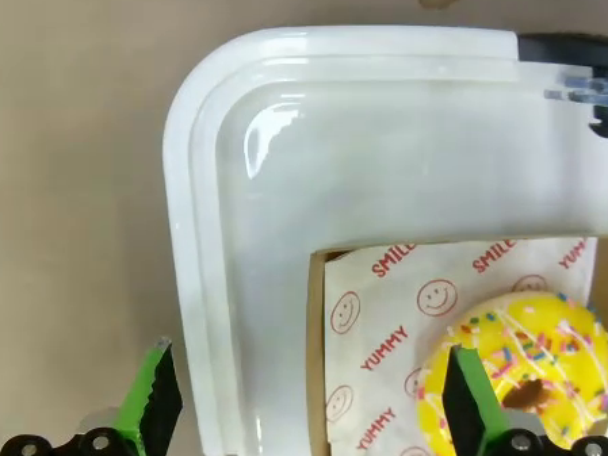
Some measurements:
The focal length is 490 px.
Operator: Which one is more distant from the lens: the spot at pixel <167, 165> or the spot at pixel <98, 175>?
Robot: The spot at pixel <98, 175>
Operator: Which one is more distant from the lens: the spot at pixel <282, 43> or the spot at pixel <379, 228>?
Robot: The spot at pixel <379, 228>
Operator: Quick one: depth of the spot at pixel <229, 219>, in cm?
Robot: About 19.1 cm
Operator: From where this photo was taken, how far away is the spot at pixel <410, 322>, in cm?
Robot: About 21.2 cm
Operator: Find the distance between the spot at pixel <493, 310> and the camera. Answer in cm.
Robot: About 18.7 cm
